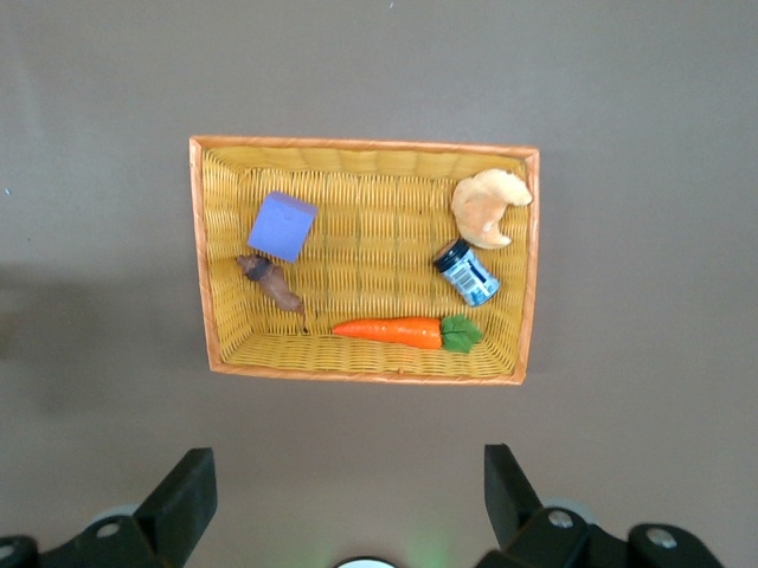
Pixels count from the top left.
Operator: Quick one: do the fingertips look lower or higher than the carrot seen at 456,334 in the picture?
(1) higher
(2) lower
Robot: 2
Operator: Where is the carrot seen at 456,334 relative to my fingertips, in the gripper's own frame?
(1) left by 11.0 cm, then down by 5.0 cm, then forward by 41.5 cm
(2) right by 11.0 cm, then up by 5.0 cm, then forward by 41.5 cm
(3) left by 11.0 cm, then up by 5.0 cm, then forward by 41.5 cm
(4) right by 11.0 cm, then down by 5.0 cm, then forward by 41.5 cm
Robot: 4
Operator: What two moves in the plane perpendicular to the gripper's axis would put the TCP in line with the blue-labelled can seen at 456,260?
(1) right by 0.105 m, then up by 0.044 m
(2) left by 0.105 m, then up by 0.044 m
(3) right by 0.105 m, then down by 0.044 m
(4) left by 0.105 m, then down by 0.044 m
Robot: 1
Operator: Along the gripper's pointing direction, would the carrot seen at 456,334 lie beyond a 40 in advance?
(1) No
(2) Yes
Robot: 1
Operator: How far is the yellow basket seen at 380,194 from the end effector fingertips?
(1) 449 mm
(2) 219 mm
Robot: 1
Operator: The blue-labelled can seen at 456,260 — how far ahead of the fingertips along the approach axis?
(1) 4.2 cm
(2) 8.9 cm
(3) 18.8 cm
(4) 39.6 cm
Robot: 4
